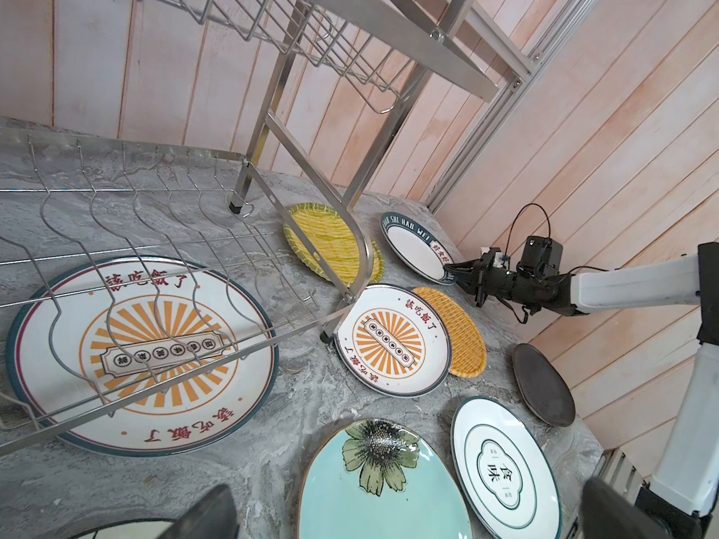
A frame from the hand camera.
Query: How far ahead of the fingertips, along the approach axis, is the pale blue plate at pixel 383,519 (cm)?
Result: Around 15.7 cm.
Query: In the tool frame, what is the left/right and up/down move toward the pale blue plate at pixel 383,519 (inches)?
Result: 1.0 in left; 10.1 in down.
